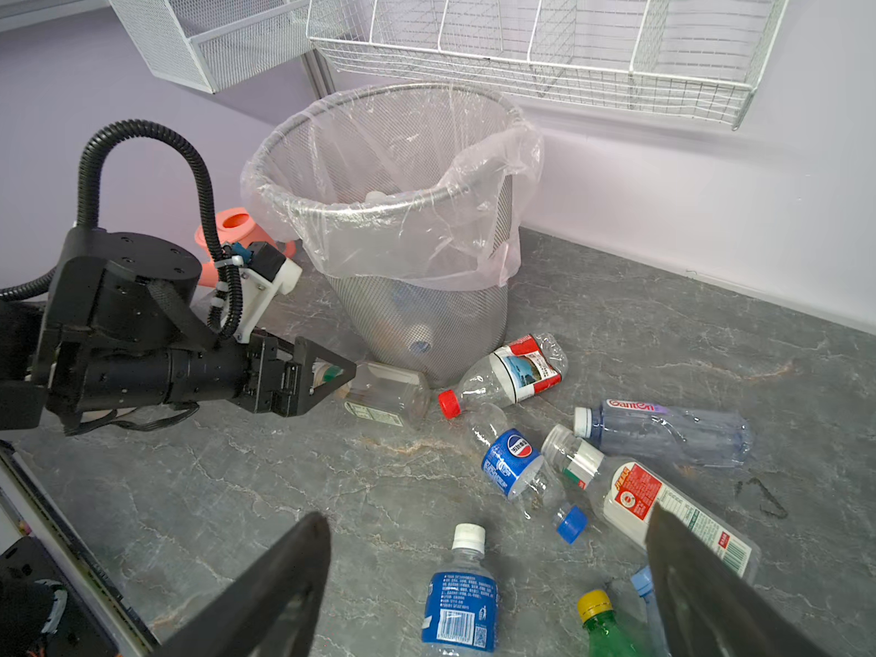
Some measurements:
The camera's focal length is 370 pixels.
Vertical direction of the blue-labelled bottle near (517, 467) from the white-capped bottle near (461, 592) in the frame: up
The vertical direction in the image that takes the gripper away from the green bottle near (609, 641) is up.
In this picture, the green bottle near (609, 641) is positioned, with respect to the white-capped bottle near (461, 592), to the right.
As viewed by the camera, the gripper fingers sit, relative to the blue-labelled bottle near (517, 467), on the left.
